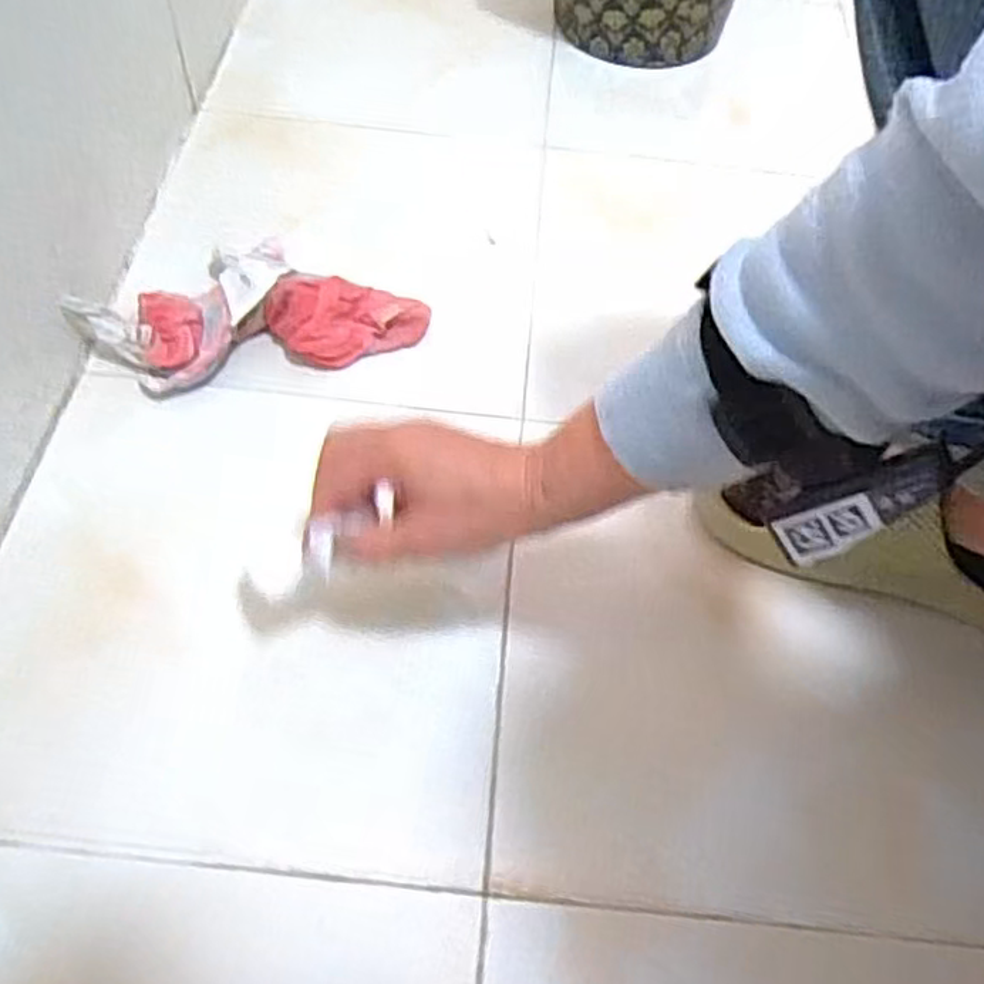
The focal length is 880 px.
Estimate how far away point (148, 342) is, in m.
0.556
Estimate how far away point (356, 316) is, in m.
0.578
